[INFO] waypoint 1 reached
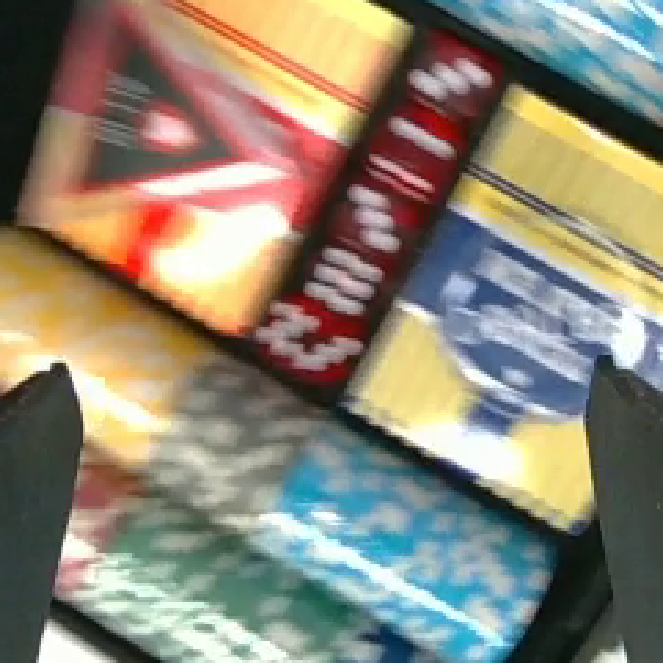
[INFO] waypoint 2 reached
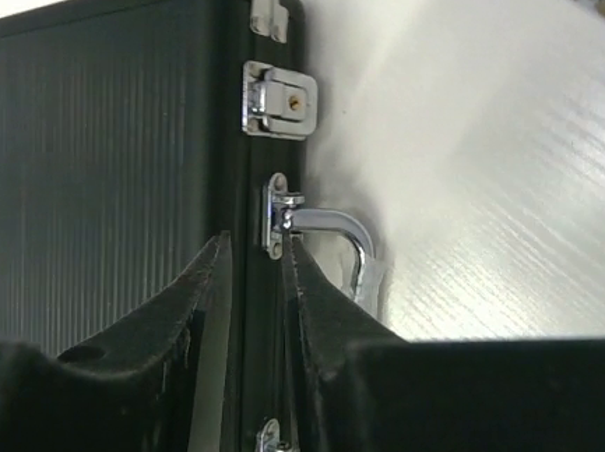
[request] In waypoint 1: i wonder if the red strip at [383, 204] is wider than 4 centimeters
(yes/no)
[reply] no
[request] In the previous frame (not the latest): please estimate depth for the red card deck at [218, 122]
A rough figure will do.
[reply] 27 centimeters or so.
